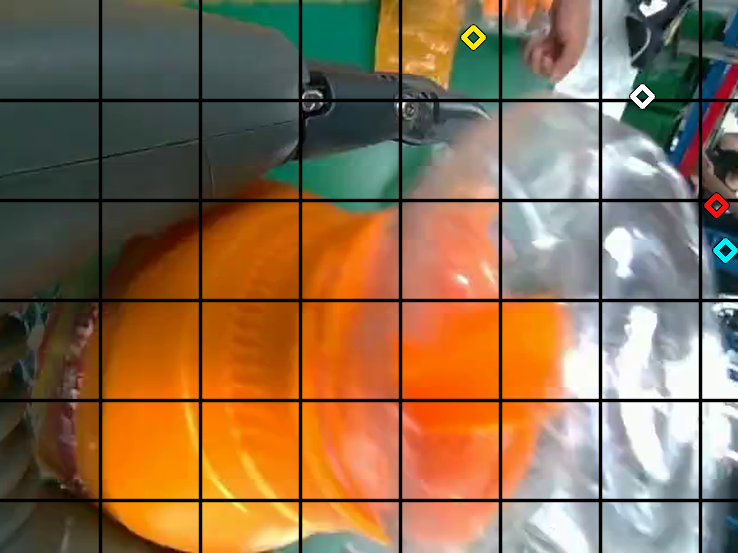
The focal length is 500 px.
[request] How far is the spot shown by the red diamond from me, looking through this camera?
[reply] 2.394 m
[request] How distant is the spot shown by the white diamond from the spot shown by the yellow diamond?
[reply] 1.901 m
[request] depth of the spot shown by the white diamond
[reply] 2.041 m
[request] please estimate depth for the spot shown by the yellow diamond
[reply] 0.518 m
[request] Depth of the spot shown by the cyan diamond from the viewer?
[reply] 2.252 m
